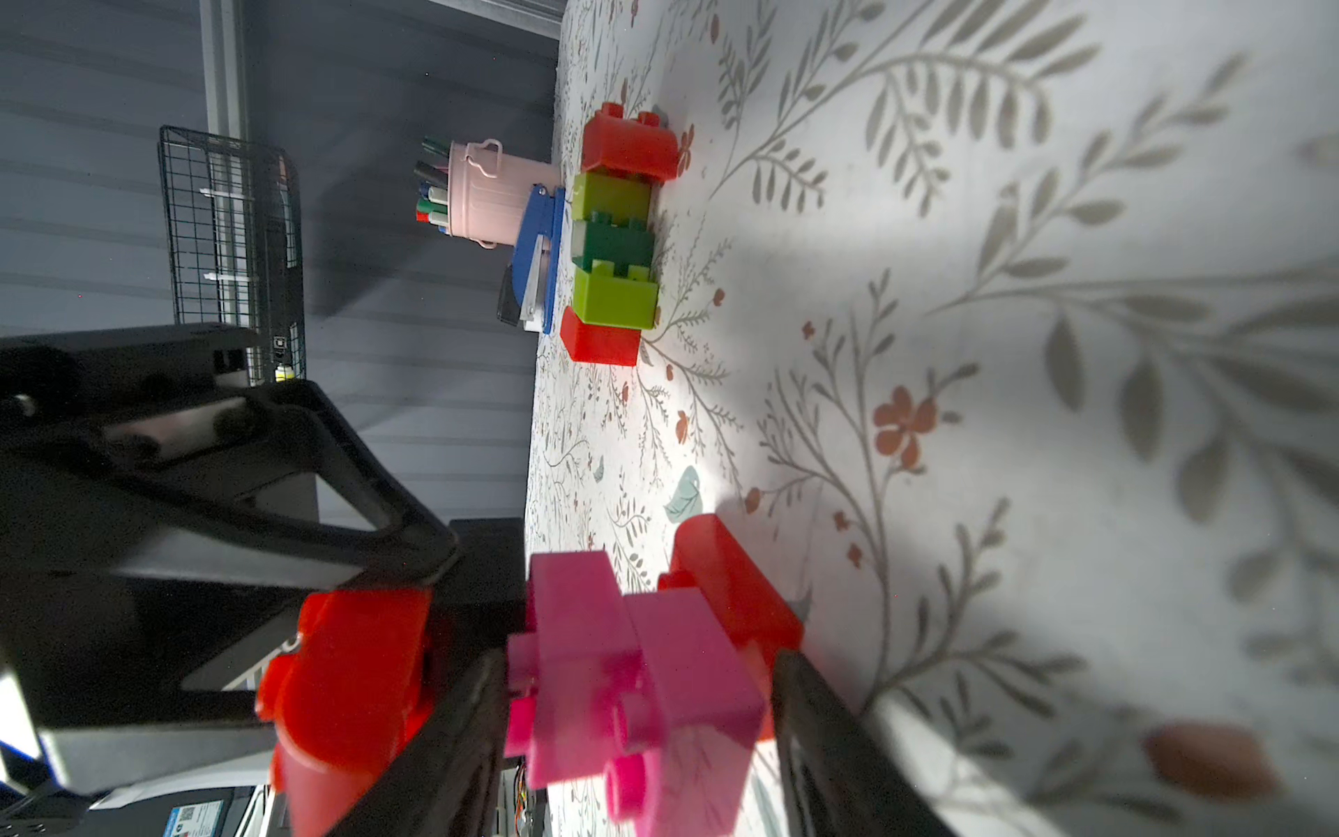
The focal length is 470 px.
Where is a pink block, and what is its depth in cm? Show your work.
Pixel: (690, 716)
Edge pixels: (614, 707), (760, 723)
Size in pixels = sqrt((760 - 614)^2 + (723 - 707)^2) = 147 px
Physical size: about 2.7 cm
Depth = focal length * physical size / size in pixels = 470 * 2.7 / 147 = 8.6 cm
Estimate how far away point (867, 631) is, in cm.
8.6
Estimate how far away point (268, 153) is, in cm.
51.3
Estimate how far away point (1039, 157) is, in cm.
6.2
